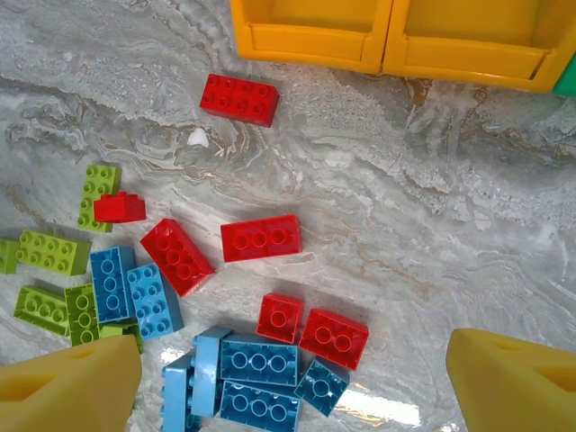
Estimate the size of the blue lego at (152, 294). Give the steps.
True size ≈ 6.2 cm
Edge pixels: (145, 266), (164, 335)
Size in the image = √((164 − 145)² + (335 − 266)²) = 72 px
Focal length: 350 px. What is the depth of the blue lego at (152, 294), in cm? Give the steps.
Depth = focal length × true size ÷ size in the image = 350 × 6.2 ÷ 72 = 30.1 cm
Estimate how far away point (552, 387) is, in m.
0.062
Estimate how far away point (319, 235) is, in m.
0.301
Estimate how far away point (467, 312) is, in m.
0.274
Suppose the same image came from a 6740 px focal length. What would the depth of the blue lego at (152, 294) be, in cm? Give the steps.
Depth = focal length × true size ÷ size in the image = 6740 × 6.2 ÷ 72 = 580.4 cm
